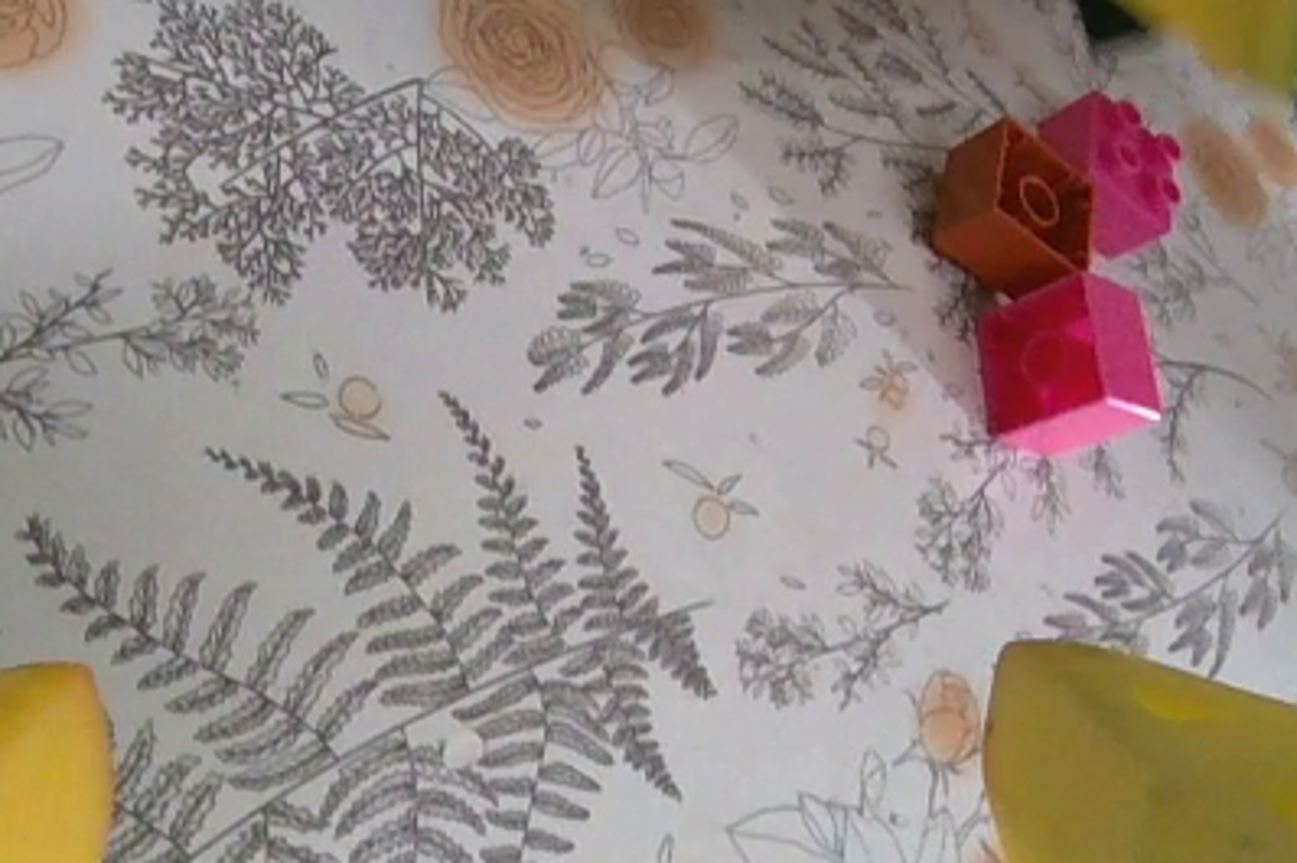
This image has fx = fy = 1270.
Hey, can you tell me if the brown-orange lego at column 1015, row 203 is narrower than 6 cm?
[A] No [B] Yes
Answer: B
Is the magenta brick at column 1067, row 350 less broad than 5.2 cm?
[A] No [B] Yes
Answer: B
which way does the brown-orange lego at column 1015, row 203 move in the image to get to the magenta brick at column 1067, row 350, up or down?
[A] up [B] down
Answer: B
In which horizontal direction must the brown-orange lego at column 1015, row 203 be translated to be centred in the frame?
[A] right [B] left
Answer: B
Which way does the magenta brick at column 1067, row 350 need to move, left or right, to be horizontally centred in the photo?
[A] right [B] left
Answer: B
